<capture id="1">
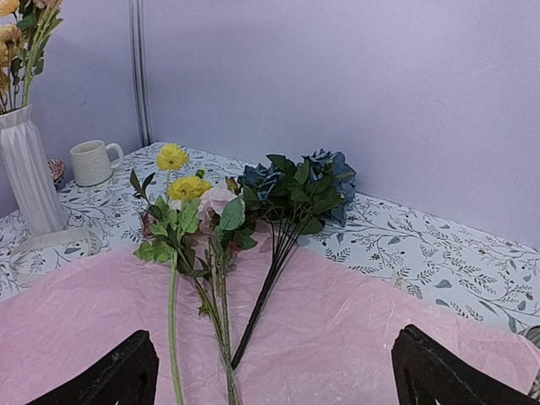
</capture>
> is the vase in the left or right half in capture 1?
left
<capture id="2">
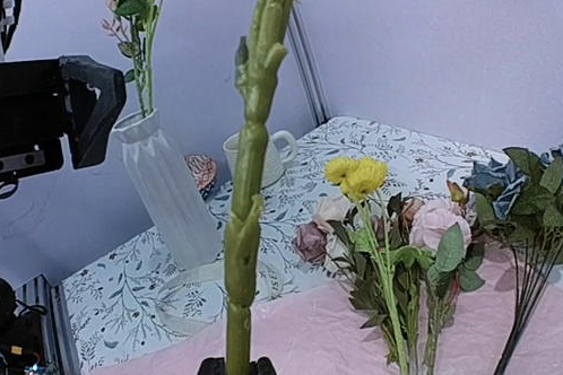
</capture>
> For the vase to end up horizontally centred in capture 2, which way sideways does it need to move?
right
